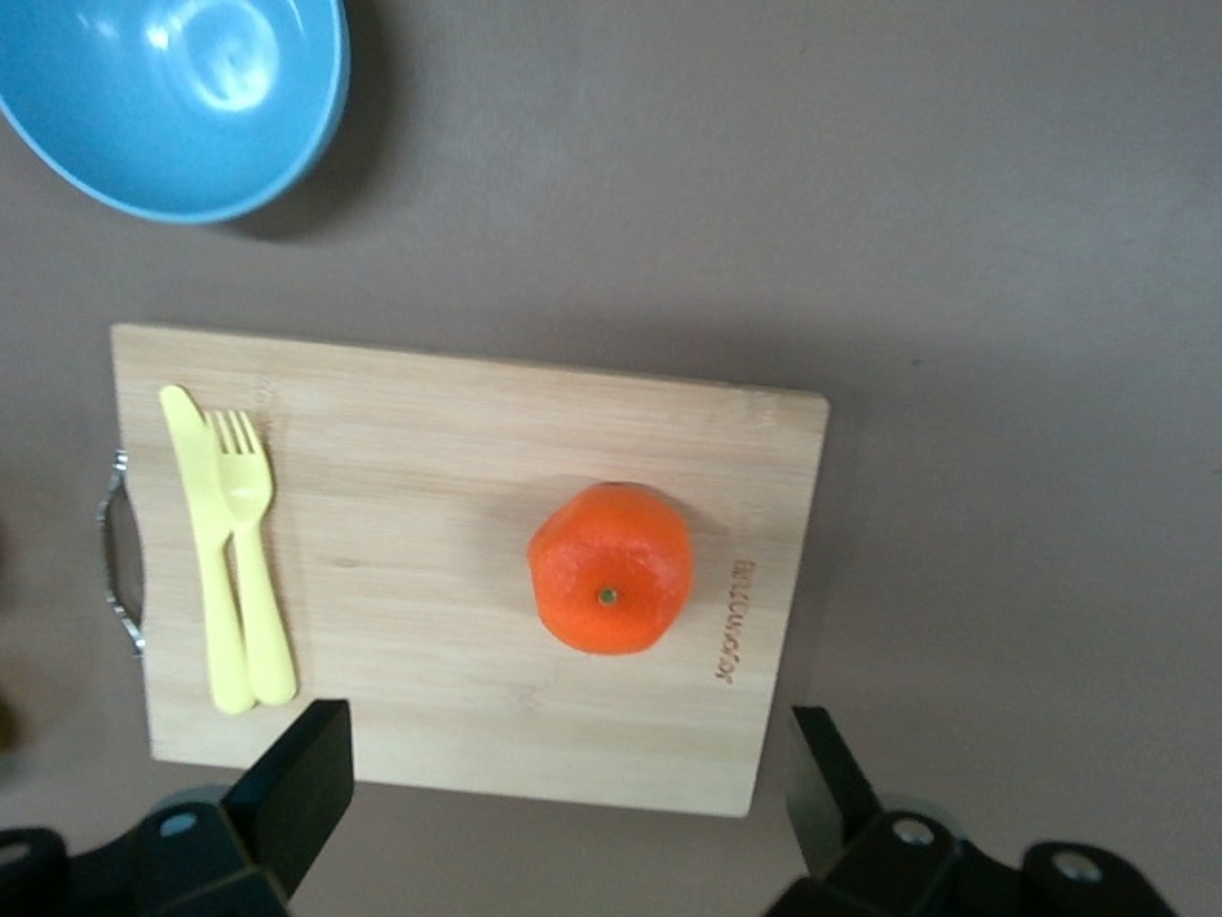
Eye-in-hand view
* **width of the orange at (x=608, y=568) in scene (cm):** 7.0
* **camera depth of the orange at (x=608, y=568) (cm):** 30.7
